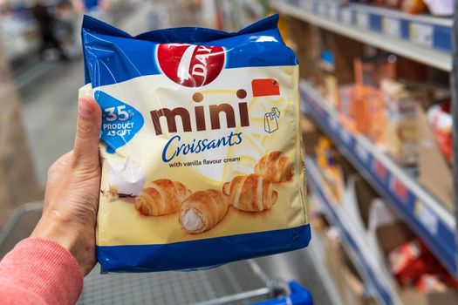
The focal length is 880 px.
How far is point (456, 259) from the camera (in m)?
1.101
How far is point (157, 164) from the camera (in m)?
0.745
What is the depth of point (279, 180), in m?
0.763
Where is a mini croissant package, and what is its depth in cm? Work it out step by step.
Pixel: (196, 145)
Edge pixels: (181, 29), (210, 266)
Size in the image = √((210 − 181)² + (266 − 29)²) = 239 px
Physical size ≈ 20.5 cm
Distance from the camera = focal length × physical size / size in the image = 880 × 20.5 / 239 = 75.5 cm
